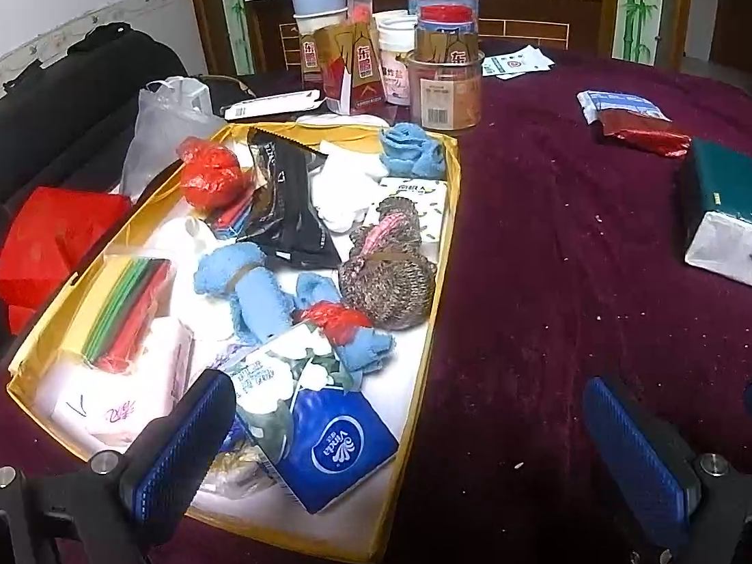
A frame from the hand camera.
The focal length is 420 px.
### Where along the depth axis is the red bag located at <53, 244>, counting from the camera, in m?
About 0.562 m.

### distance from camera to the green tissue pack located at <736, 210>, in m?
About 0.235 m from the camera.

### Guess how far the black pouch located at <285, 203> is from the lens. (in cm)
Looks like 27.5 cm.

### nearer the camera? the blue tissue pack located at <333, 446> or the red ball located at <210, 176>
It's the blue tissue pack.

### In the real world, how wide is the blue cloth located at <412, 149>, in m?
About 0.048 m, judging by the image.

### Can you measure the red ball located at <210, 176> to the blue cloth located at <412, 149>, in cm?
They're about 15.5 cm apart.

